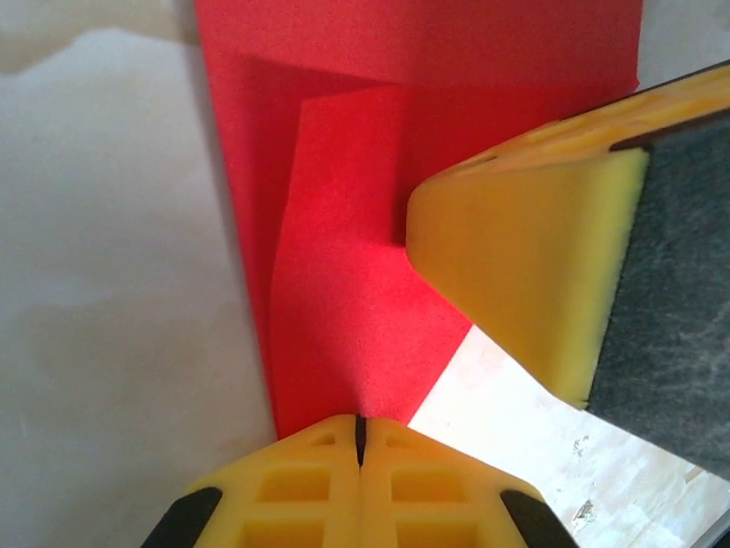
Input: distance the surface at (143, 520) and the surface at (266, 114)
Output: 70 mm.
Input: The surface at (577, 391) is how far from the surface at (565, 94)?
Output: 67 mm.
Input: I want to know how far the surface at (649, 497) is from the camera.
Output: 200 mm.
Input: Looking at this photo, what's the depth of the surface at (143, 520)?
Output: 76 mm.
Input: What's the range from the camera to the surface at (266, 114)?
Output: 66 mm.
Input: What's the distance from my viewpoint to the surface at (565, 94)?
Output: 96 mm.
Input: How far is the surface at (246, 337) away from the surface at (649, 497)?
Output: 214 mm.
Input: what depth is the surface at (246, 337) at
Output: 76 mm.
